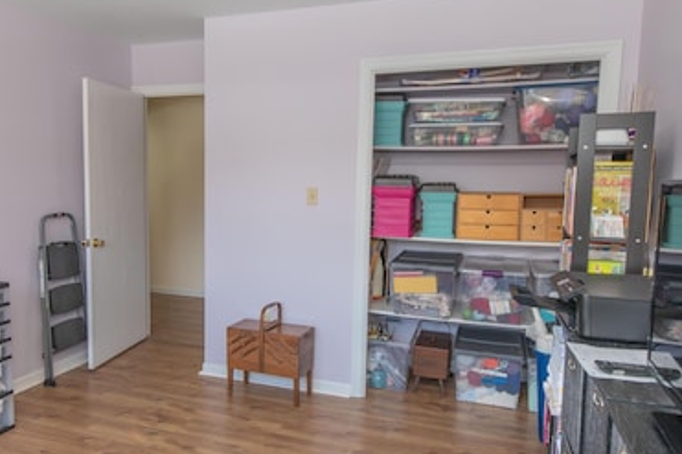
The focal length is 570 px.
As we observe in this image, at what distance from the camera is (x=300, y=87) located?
3.48 meters

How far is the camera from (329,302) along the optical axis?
354 centimetres

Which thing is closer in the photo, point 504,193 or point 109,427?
point 109,427

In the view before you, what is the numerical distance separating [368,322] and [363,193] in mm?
864

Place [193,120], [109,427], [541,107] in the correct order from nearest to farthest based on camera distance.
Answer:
[109,427], [541,107], [193,120]

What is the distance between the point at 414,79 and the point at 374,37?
47 cm

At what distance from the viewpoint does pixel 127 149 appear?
3.99 metres

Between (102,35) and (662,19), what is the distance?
3.30 meters

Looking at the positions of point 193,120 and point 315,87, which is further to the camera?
point 193,120

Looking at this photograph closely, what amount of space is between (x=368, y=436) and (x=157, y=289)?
4.11 metres

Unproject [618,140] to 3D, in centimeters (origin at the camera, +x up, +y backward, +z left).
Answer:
(32, -236, -101)

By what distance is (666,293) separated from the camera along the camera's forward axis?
1.41 m

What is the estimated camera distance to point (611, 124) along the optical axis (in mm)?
2339

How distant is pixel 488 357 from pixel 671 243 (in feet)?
7.37

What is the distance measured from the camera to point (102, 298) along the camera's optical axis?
3.71m

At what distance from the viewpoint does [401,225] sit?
3531 mm

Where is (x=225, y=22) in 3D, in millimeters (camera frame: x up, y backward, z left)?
(1270, -3541, 733)

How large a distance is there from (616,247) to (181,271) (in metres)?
4.88

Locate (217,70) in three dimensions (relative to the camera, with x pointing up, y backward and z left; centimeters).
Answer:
(99, -357, 79)

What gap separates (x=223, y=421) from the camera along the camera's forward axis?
3.03 meters

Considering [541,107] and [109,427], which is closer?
[109,427]

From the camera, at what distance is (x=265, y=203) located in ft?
11.7

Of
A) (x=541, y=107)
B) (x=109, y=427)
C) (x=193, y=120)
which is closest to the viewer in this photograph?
(x=109, y=427)
